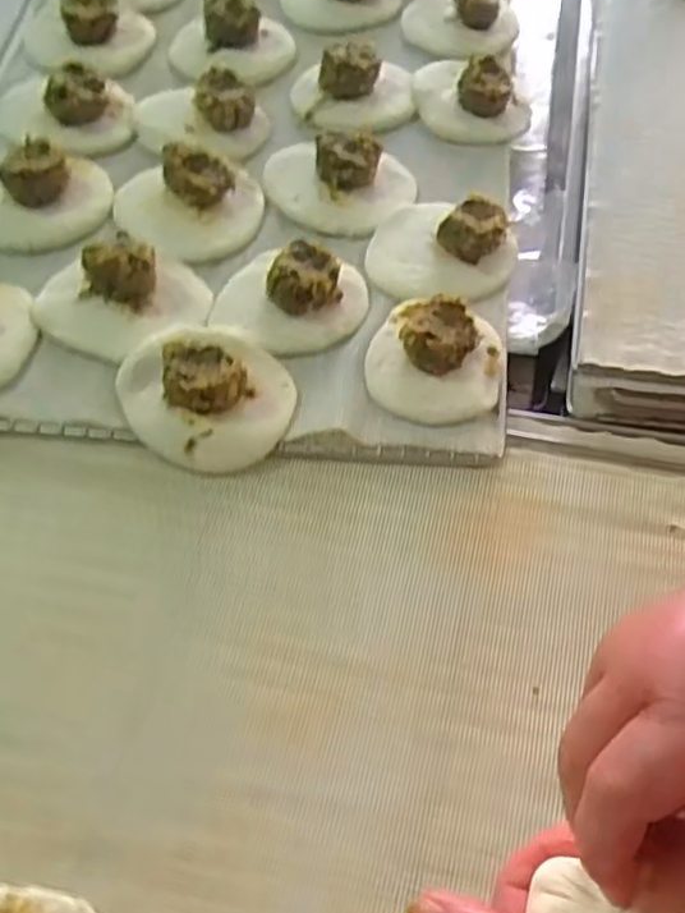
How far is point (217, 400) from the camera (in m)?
0.436
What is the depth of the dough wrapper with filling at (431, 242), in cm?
51.1
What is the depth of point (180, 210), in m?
0.508
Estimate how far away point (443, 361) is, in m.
0.448
